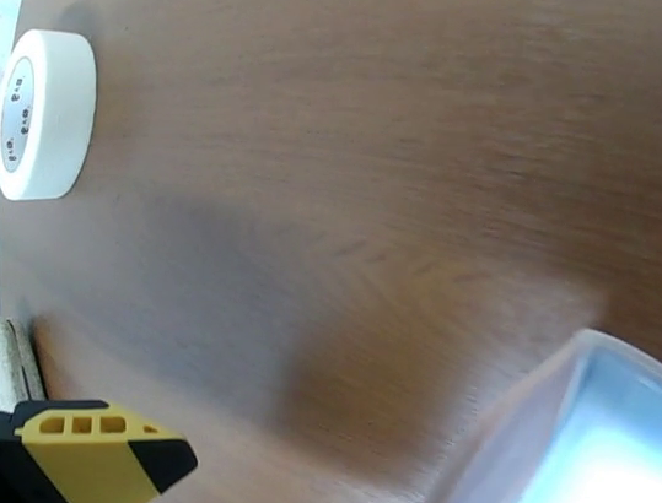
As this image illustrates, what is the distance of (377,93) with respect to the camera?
0.161 meters

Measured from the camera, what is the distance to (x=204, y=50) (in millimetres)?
212

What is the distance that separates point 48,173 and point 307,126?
0.189 m

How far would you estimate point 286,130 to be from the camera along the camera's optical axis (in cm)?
18.5

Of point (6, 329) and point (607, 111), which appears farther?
point (6, 329)

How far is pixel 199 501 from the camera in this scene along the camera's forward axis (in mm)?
241

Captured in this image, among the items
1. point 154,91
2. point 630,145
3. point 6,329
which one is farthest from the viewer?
point 6,329

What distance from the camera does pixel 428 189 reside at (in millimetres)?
153

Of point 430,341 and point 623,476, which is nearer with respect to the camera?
point 623,476

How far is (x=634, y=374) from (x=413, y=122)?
97mm

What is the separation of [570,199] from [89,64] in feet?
0.902

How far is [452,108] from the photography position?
0.477ft

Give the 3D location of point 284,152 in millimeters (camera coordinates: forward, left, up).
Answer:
(187, 17, 36)

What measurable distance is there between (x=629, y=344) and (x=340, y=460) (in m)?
0.112

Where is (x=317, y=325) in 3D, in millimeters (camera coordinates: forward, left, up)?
(183, 5, -26)

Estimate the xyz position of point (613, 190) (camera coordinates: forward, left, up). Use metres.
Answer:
(0.118, -0.073, 0.017)

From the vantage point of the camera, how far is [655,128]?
0.358 feet

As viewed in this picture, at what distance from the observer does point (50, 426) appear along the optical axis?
0.160 metres

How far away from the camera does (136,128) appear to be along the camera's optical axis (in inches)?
9.82

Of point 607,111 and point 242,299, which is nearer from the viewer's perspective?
point 607,111

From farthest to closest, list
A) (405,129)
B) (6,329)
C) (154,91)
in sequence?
1. (6,329)
2. (154,91)
3. (405,129)

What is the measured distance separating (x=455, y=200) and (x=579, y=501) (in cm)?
9.5

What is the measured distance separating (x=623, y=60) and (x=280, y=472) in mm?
195
